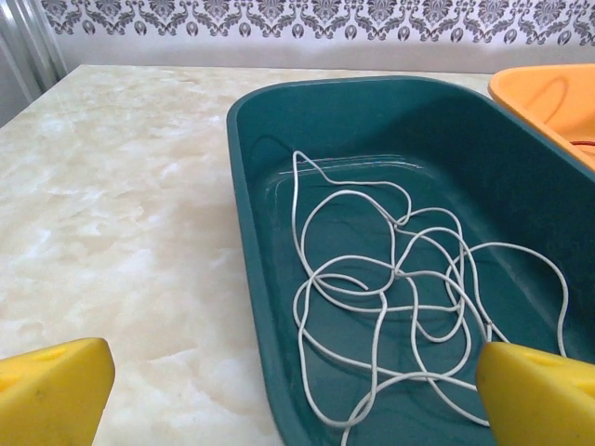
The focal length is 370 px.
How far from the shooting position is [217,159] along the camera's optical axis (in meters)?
0.29

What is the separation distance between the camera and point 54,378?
74 millimetres

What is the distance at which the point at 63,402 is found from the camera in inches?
3.02

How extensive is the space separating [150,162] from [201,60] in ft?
0.68

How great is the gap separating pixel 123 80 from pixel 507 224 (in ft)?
1.33

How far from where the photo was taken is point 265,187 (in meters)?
0.25

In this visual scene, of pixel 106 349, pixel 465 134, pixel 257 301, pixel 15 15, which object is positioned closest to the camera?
pixel 106 349

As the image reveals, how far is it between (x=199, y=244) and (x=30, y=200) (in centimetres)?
13.4

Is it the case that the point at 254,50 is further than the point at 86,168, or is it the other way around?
the point at 254,50

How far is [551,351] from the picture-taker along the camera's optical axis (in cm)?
17.0

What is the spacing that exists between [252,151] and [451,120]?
0.453 feet

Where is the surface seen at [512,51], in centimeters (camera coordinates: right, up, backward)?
(25.5, 20.1, -41.6)

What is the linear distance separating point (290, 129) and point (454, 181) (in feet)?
0.40

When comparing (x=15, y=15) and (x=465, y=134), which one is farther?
(x=15, y=15)

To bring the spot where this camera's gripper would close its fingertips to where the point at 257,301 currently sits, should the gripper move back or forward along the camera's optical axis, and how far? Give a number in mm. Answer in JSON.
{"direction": "forward", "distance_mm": 21}

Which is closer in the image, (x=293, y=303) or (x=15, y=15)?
(x=293, y=303)

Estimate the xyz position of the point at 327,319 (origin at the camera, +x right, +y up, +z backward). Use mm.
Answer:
(18, -47, -183)

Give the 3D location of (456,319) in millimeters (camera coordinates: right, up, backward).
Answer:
(83, -47, -184)

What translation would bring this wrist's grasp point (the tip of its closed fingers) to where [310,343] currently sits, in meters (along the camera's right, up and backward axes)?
(0.008, -0.021, -0.079)

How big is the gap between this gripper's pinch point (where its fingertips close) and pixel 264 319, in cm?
2.0

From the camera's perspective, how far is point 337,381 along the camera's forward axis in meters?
0.16

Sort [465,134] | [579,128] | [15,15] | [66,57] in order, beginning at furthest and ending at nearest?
[66,57], [15,15], [579,128], [465,134]

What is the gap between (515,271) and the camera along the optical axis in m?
0.20

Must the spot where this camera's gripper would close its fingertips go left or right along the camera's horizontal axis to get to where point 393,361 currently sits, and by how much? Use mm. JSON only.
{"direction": "right", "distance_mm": 46}

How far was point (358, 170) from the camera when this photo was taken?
27.2cm

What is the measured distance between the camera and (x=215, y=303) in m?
0.19

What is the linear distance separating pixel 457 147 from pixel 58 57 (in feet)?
1.50
